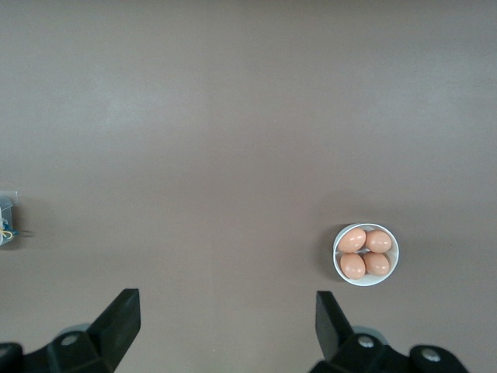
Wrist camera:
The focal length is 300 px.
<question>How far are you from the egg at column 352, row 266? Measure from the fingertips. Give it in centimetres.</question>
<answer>Approximately 43.5 centimetres.</answer>
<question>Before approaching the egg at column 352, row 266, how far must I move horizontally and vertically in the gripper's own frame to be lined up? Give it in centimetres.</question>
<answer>Right: 20.0 centimetres, down: 12.5 centimetres.</answer>
